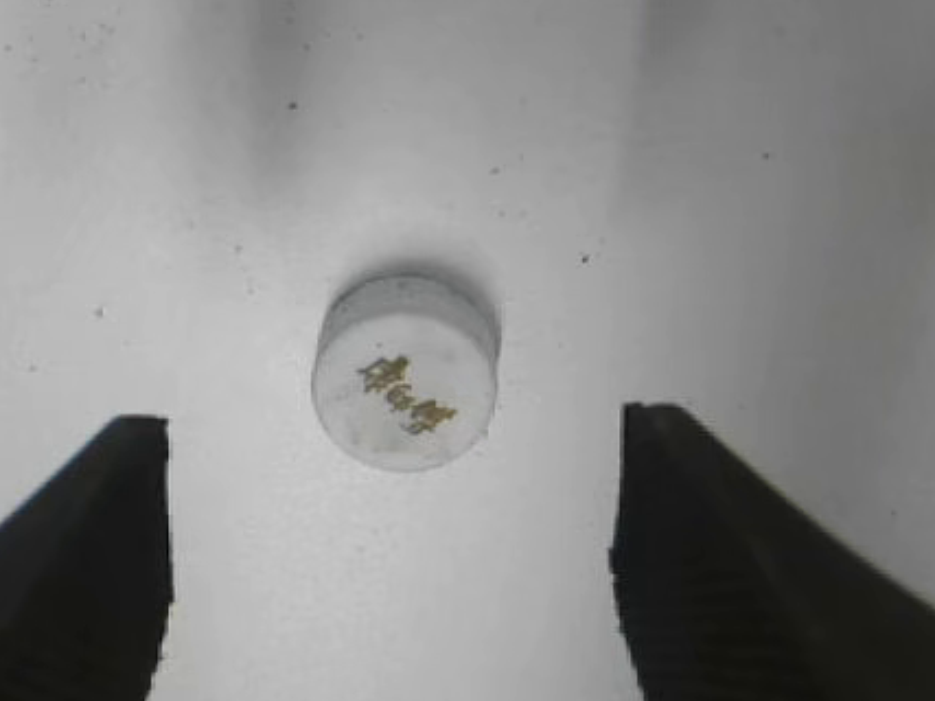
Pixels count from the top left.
1. how much distance between gripper fingers and the white cap
4.6 centimetres.
